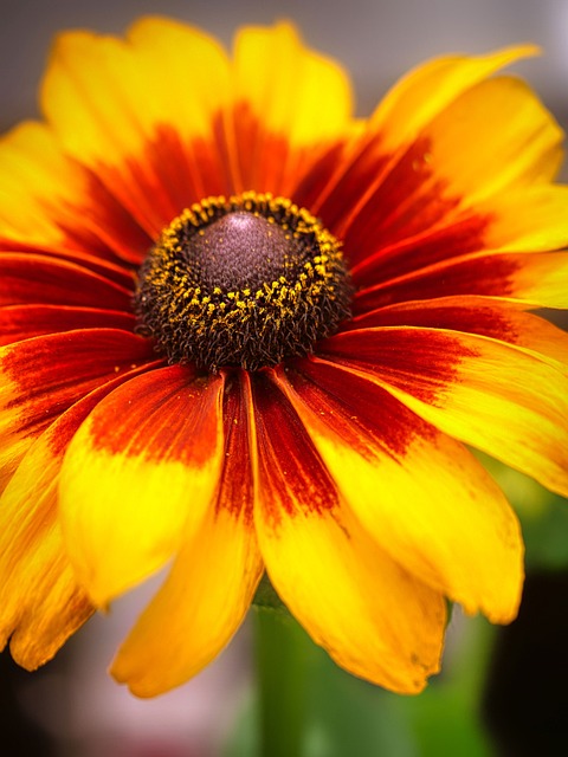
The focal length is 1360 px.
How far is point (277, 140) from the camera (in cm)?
18.4
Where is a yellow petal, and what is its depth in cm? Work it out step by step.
Pixel: (337, 561)
Opposite edges: (255, 383), (415, 691)
Size in the image = sqrt((415 - 255)**2 + (691 - 383)**2) = 347 px
Physical size ~ 3.3 cm
Depth = focal length * physical size / size in the image = 1360 * 3.3 / 347 = 12.9 cm
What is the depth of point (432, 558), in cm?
12.7
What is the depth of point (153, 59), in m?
0.184
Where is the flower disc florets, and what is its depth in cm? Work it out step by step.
Pixel: (241, 284)
Opposite edges: (135, 303), (346, 267)
Size in the image = sqrt((346 - 135)**2 + (303 - 267)**2) = 214 px
Physical size ~ 2.5 cm
Depth = focal length * physical size / size in the image = 1360 * 2.5 / 214 = 15.9 cm
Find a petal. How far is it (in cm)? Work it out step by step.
Pixel: (200, 581)
Opposite edges: (153, 694), (238, 389)
Size in the image = sqrt((238 - 153)**2 + (694 - 389)**2) = 317 px
Physical size ~ 3.0 cm
Depth = focal length * physical size / size in the image = 1360 * 3.0 / 317 = 12.9 cm
